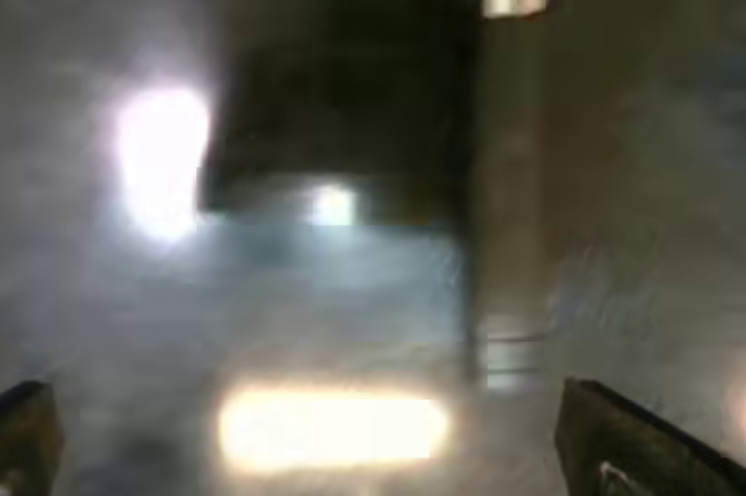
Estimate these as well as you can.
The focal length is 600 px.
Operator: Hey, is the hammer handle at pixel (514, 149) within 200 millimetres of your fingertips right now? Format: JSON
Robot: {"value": true}
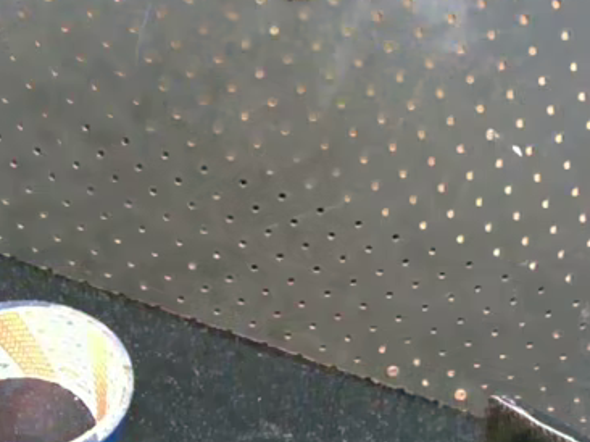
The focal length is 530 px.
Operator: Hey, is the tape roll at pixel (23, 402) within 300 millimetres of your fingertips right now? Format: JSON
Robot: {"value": true}
